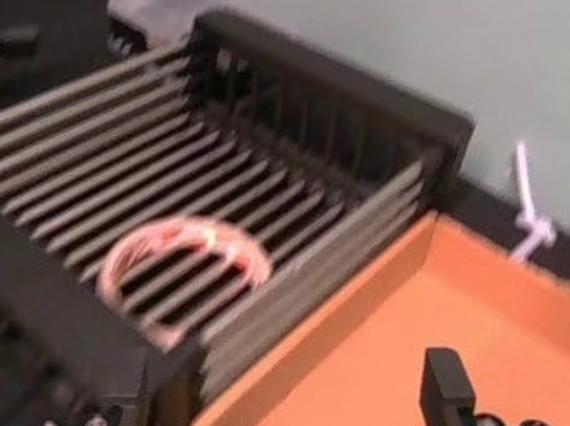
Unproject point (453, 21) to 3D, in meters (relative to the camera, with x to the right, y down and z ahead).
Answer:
(0.115, -0.131, 0.460)

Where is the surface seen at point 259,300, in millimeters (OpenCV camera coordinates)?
(-11, 37, 291)

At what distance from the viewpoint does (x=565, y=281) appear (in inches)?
16.58

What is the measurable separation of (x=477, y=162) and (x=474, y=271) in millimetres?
125

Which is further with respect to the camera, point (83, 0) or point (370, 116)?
point (83, 0)

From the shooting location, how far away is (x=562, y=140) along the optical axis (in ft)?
1.455

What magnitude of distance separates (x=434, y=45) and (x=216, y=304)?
24.6 cm

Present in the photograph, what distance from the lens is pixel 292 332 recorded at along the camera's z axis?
13.16 inches

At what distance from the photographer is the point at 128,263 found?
15.16 inches

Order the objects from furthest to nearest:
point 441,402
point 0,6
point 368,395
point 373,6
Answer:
point 0,6 > point 373,6 > point 368,395 > point 441,402

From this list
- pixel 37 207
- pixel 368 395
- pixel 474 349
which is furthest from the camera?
pixel 37 207

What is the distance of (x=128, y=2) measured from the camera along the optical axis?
1.908 ft

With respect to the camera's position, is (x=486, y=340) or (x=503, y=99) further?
(x=503, y=99)

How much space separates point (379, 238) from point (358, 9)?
0.219 metres

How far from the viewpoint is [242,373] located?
12.19 inches

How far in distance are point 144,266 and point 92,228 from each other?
5.0 cm

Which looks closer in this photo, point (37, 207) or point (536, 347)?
point (536, 347)

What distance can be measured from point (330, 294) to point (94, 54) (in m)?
0.371

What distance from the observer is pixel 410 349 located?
1.220 ft

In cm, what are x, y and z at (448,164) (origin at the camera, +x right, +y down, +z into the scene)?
(9.2, -2.8, 38.6)

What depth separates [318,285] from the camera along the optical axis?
1.103 ft

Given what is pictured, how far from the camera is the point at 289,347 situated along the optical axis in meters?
0.317

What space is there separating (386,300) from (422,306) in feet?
0.069
